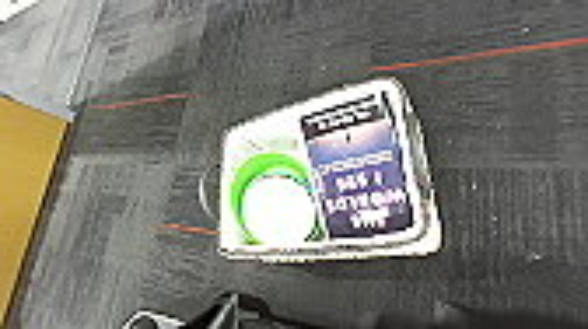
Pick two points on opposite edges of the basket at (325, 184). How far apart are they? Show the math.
Physical size: about 29.9 cm
Edge pixels: (321, 95), (330, 256)
Size in pixels = sqrt((330 - 321)^2 + (256 - 95)^2) = 161 px
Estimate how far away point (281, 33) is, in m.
0.924
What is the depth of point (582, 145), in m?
0.512
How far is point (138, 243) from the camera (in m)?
0.976
